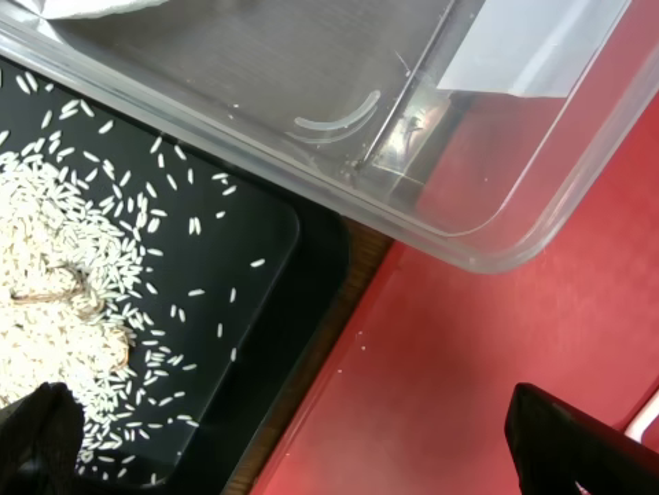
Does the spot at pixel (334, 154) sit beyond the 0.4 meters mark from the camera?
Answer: no
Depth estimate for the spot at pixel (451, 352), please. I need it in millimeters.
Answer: 253 millimeters
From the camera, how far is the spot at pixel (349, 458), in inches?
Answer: 10.0 inches
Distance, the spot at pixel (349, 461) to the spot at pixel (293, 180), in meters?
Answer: 0.207 meters
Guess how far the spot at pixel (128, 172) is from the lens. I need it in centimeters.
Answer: 17.3 centimeters
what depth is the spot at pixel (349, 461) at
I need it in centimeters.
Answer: 25.5 centimeters
